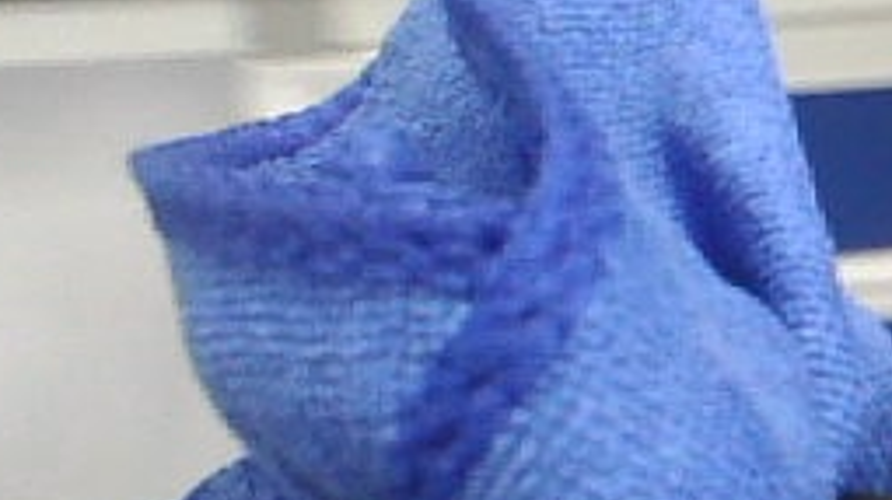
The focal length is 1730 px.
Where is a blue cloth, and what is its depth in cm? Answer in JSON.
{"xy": [515, 305], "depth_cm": 9.8}
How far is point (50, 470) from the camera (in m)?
1.30
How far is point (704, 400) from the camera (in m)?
0.10
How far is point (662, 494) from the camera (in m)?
0.09
